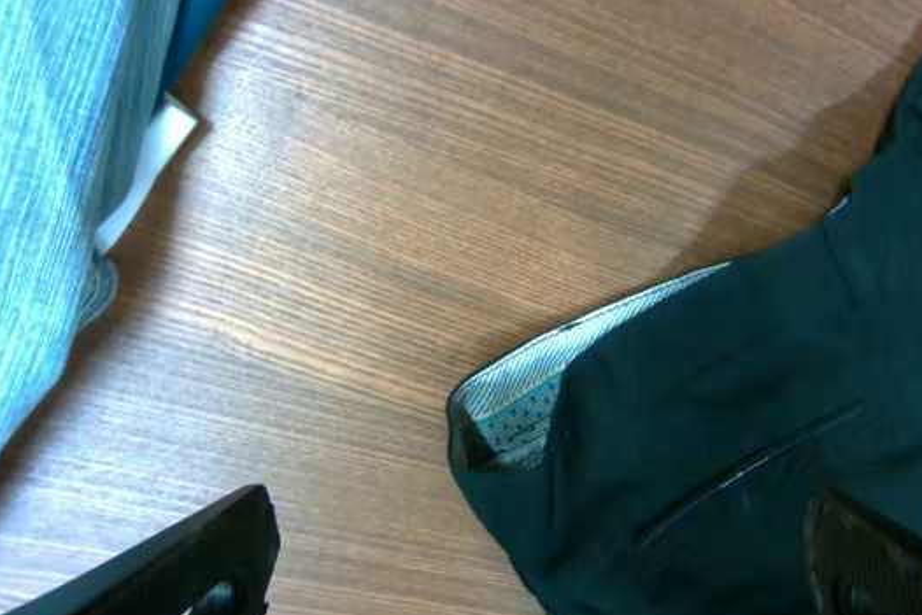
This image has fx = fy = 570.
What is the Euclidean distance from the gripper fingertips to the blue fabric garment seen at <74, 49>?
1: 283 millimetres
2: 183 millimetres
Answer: 2
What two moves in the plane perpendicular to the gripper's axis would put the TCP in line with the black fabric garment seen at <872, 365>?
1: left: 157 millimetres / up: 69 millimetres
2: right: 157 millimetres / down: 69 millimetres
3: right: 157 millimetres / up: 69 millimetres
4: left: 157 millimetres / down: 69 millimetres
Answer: 2
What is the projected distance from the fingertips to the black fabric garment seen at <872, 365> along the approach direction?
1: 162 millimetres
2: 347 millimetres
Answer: 1
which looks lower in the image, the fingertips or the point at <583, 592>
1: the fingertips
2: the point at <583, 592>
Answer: 2
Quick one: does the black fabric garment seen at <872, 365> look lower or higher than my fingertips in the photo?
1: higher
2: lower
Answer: 1
